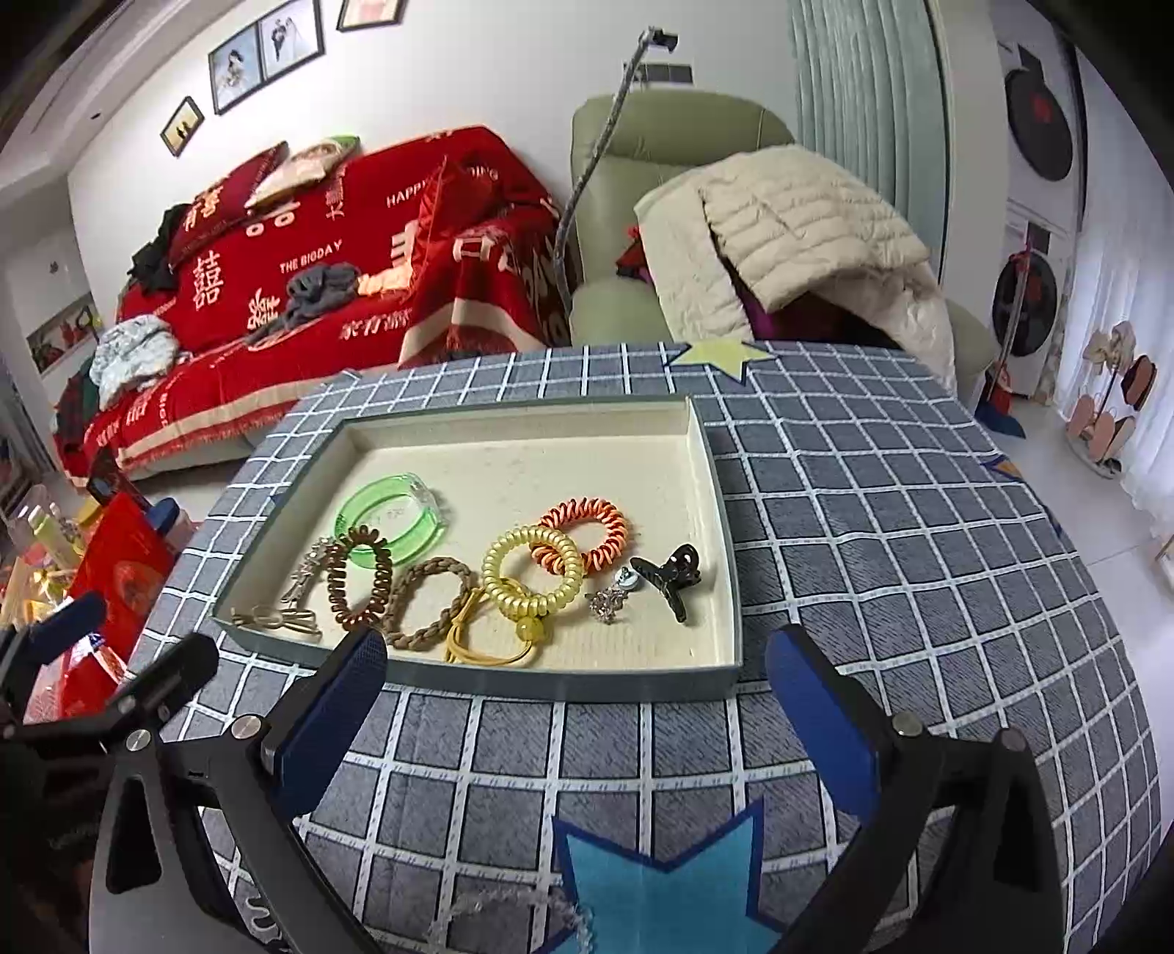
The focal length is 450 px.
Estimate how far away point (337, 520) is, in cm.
27.9
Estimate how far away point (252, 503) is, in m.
0.337
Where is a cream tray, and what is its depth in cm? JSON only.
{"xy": [495, 465], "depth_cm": 32.7}
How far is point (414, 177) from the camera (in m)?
1.209
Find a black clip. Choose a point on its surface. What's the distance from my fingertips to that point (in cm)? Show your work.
Where the fingertips would meet: at (578, 626), depth ≈ 12.9 cm
Black clip: at (682, 568), depth ≈ 22.5 cm
Ahead = object depth - fingertip depth = 22.5 - 12.9 = 9.6 cm
Right of the fingertips ≈ 5.4 cm
Down from the fingertips ≈ -0.2 cm
Total distance = √(ahead² + right² + down²) = √(9.6² + 5.4² + (-0.2)²) = 11.0 cm
